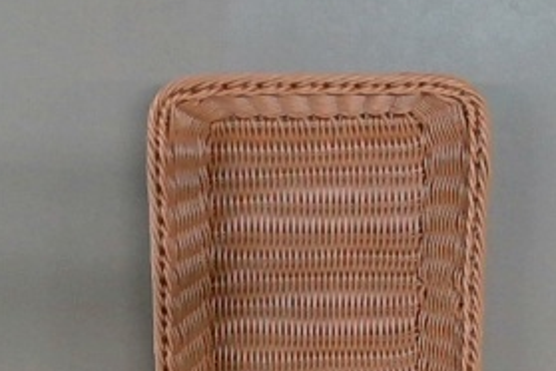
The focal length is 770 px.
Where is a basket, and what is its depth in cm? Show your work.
Position in the image: (319, 200)
Endpoints: (153, 298), (480, 294)
Span in the image = √((480 − 153)² + (298 − 294)²) = 327 px
Real span ≈ 24.2 cm
Depth = focal length × real span / span in the image = 770 × 24.2 / 327 = 57.0 cm
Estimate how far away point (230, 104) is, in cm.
57.5
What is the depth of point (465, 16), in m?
0.600
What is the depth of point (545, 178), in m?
0.622
